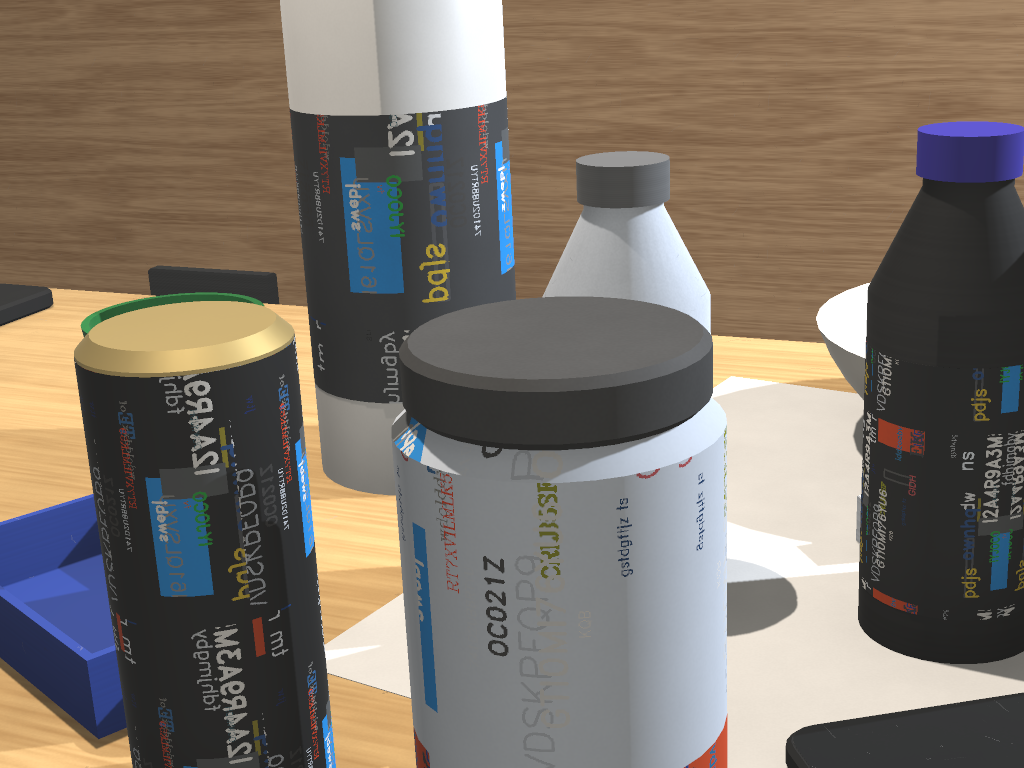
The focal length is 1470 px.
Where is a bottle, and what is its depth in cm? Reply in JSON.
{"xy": [948, 409], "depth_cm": 42.6}
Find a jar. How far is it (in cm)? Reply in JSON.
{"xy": [563, 536], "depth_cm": 29.4}
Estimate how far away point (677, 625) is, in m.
0.31
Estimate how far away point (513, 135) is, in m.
3.06
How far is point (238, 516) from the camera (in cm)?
34.9
